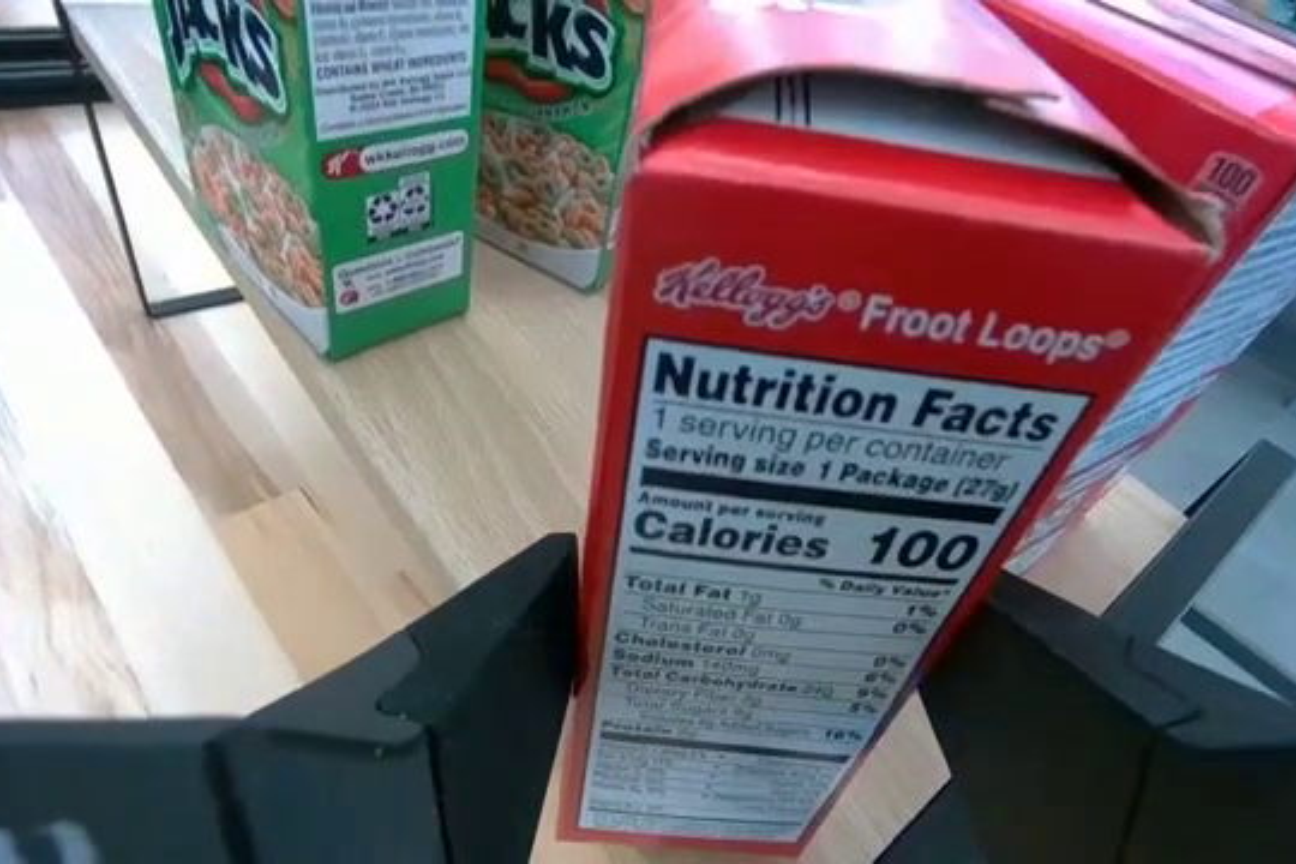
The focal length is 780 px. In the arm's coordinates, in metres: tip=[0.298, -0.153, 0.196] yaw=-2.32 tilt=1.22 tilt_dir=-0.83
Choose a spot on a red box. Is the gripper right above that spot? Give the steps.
Red box: at (1273, 130)
Where the gripper would land: (748, 569)
Gap right in the picture: about 0.051 m
Gap up in the picture: about 0.024 m
Picture right, in the arm's axes = (cos(yaw), sin(yaw)) = (cos(-2.32), sin(-2.32)) = (-0.681, -0.732)
Picture up, in the arm's axes = (-sin(yaw), cos(yaw)) = (0.732, -0.681)
Move = gap right * picture right + gap up * picture up = 0.051 * (-0.681, -0.732) + 0.024 * (0.732, -0.681) = (-0.017, -0.054) m
New position = tip + move = (0.298, -0.153) + (-0.017, -0.054) = (0.281, -0.207) m
Distance to move = sqrt((-0.017)^2 + (-0.054)^2) = 0.057 m
Lined up (within 0.02 m)? 0.057 >= 0.02, so no
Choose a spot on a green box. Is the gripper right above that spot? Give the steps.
Green box: at (562, 44)
Where the gripper would land: (748, 569)
Gap right in the picture: about -0.044 m
Gap up in the picture: about 0.149 m
Picture right, in the arm's axes = (cos(yaw), sin(yaw)) = (cos(-2.32), sin(-2.32)) = (-0.681, -0.732)
Picture up, in the arm's axes = (-sin(yaw), cos(yaw)) = (0.732, -0.681)
Move = gap right * picture right + gap up * picture up = -0.044 * (-0.681, -0.732) + 0.149 * (0.732, -0.681) = (0.139, -0.069) m
New position = tip + move = (0.298, -0.153) + (0.139, -0.069) = (0.437, -0.222) m
Distance to move = sqrt(0.139^2 + (-0.069)^2) = 0.155 m
Lined up (within 0.02 m)? 0.155 >= 0.02, so no
